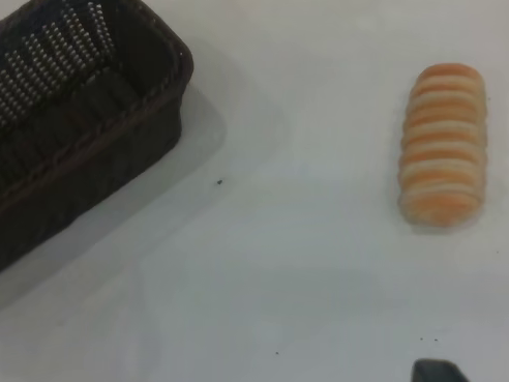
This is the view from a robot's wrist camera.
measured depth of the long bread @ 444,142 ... 18.8 inches
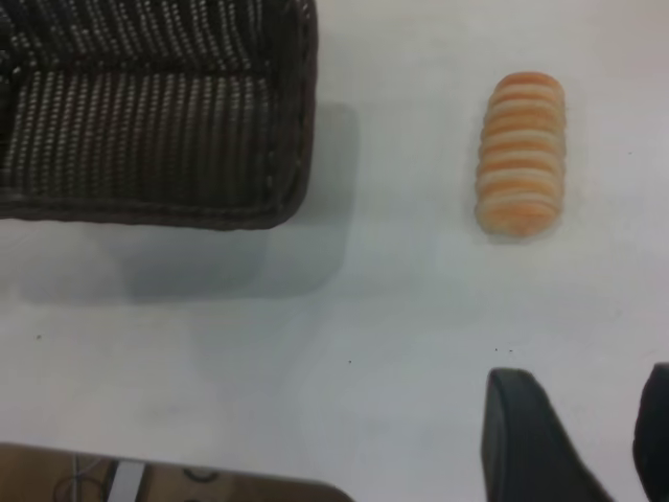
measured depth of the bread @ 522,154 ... 18.7 inches
